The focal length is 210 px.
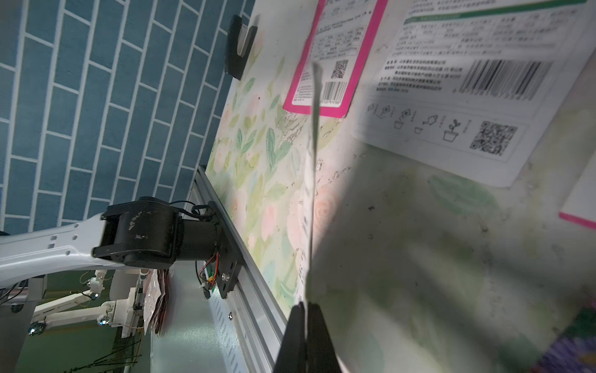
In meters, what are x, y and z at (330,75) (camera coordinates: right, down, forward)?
(0.031, -0.117, 0.223)

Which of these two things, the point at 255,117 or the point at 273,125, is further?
the point at 255,117

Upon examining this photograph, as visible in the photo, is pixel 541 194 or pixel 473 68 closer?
pixel 541 194

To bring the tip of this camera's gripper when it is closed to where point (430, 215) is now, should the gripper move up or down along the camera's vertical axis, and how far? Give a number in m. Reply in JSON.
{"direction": "up", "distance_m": 0.038}

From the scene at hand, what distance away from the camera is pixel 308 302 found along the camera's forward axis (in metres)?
0.090

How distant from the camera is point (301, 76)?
0.264 metres

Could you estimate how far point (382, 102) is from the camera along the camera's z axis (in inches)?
6.58

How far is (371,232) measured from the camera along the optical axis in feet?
0.516

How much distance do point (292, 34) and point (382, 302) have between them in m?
0.335

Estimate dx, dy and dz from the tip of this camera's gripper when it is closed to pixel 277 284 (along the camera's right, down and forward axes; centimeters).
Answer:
(-2.7, 4.4, 13.9)

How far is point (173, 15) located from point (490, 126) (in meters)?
0.614

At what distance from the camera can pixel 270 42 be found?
36.2 cm

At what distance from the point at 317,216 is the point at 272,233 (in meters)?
0.078

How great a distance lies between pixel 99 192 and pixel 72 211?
6.8 centimetres

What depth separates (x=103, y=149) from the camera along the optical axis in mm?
479

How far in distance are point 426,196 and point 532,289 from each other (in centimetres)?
5.9

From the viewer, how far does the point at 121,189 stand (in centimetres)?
52.6

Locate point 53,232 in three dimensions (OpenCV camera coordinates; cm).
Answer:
(-32.7, 4.8, 27.6)

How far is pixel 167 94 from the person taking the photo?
1.660 feet

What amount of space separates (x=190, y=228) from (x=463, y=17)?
37.2cm

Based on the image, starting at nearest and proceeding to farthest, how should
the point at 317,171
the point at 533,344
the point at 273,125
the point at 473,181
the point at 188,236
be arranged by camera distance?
the point at 533,344
the point at 473,181
the point at 317,171
the point at 273,125
the point at 188,236

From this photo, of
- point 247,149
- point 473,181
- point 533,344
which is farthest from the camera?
point 247,149

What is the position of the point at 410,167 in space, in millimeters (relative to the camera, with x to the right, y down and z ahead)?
(75, -16, 143)

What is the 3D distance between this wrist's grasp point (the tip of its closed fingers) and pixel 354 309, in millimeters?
79

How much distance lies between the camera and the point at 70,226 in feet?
0.921

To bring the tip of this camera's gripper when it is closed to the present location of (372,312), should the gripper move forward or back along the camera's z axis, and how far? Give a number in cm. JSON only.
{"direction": "forward", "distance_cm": 5.1}
